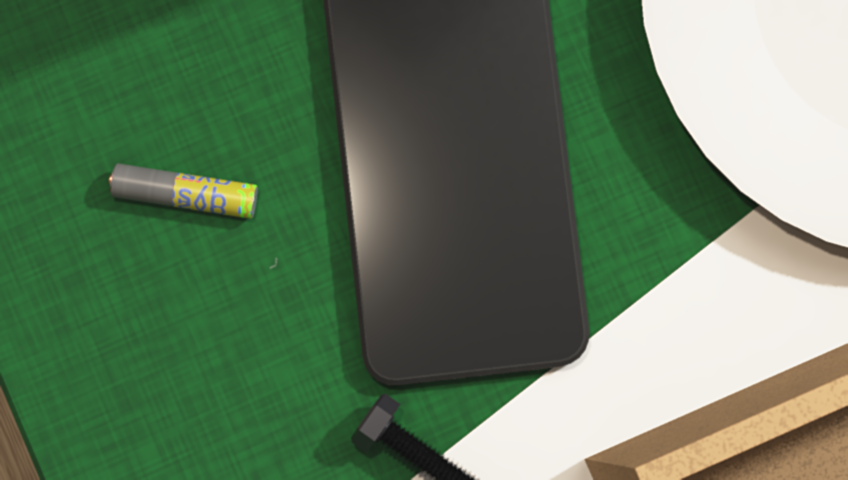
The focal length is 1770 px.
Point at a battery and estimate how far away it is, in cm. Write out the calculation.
Location: (183, 190)
Endpoints: (109, 179), (255, 202)
Size in the image = sqrt((255 - 109)^2 + (202 - 179)^2) = 148 px
Real size ≈ 4.5 cm
Depth = focal length * real size / size in the image = 1770 * 4.5 / 148 = 53.8 cm
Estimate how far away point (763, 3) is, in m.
0.556
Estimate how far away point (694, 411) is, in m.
0.540
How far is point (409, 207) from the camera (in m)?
0.543
